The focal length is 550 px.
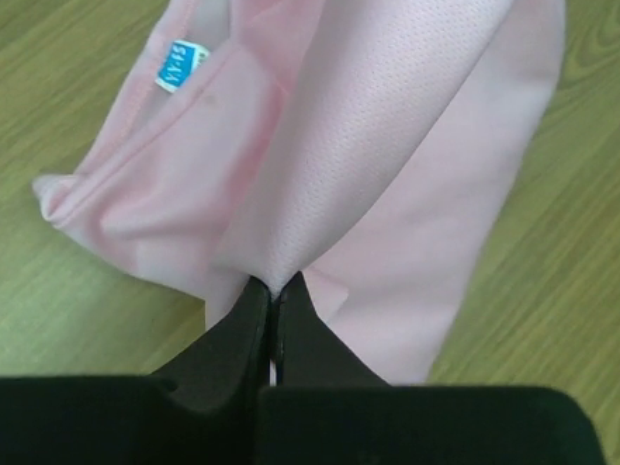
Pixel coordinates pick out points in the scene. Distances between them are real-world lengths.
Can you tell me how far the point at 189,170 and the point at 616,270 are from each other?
0.796 ft

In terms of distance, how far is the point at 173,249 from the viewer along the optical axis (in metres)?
0.243

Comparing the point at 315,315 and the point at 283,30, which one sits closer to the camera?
the point at 315,315

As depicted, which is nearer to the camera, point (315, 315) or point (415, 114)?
point (315, 315)

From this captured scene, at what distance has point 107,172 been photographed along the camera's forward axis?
0.237 metres

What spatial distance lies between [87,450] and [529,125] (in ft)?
0.990

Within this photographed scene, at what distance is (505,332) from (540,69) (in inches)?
5.60

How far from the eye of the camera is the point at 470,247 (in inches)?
11.28

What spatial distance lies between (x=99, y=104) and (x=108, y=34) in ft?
0.110

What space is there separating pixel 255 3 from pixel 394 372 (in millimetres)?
191

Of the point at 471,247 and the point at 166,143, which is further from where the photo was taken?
the point at 471,247

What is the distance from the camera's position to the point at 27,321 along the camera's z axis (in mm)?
237

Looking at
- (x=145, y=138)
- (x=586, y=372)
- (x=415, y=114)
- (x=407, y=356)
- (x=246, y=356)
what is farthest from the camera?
(x=586, y=372)

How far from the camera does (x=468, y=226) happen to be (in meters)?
0.285

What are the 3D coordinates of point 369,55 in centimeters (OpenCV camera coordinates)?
(1.4, -4.1, 12.7)

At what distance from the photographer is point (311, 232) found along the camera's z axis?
0.434 feet

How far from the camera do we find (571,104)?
0.309 metres

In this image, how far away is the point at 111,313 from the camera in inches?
9.69

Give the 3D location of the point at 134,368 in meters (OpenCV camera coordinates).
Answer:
(-0.079, 0.061, 0.248)

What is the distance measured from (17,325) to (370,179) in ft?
0.601

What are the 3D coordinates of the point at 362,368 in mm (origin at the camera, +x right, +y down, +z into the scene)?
(8, 20, 82)

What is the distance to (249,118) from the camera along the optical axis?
0.830ft

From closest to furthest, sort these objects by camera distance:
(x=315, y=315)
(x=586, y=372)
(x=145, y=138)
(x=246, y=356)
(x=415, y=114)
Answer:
(x=246, y=356) < (x=315, y=315) < (x=415, y=114) < (x=145, y=138) < (x=586, y=372)
